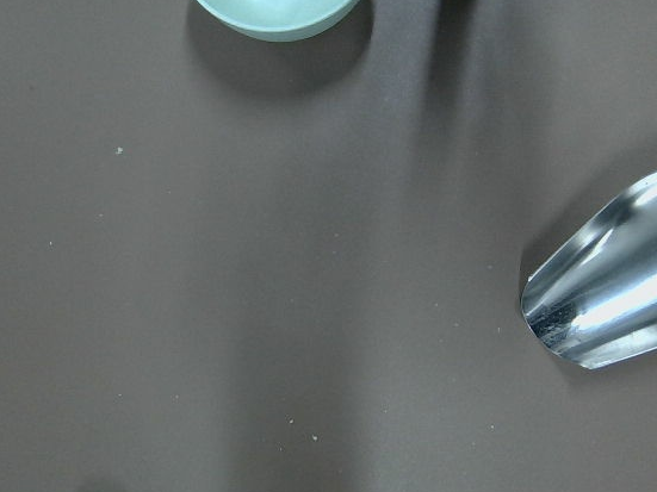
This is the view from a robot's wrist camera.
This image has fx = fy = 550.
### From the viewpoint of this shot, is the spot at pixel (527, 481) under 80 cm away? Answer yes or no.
Yes.

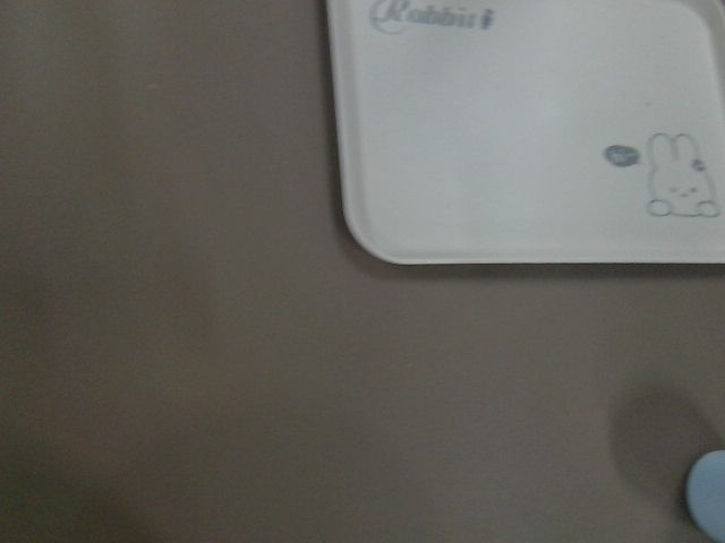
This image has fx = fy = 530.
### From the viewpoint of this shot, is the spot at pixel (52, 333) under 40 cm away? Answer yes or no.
Yes.

